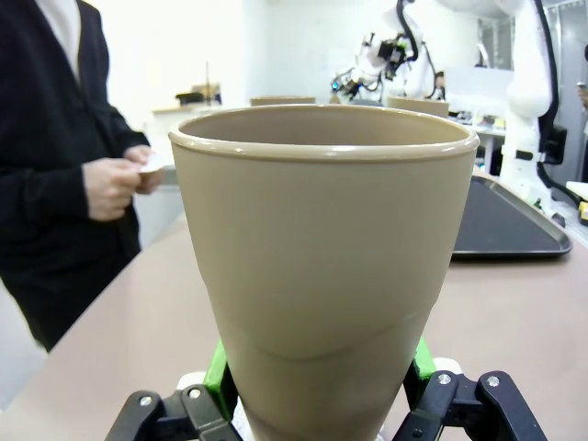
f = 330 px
Give the depth of point <449, 103> relative to the camera. Answer in millimeters.
Answer:
2189
Looking at this photo, is point <488, 346> farther from the camera than point <217, 367>? Yes or no?
Answer:
yes
What distance is there between point <572, 346> and point <488, 346> in millimeters?
Answer:
85
Please report the distance between the lens and point <329, 394>. Answer in millimeters.
Answer:
86
In this picture, how far from the camera is point <123, 101> in millimeters?
Answer:
4283
Am I right that point <32, 126> is closer to the camera than point <572, 346>, or not? Yes or no?
Answer:
no
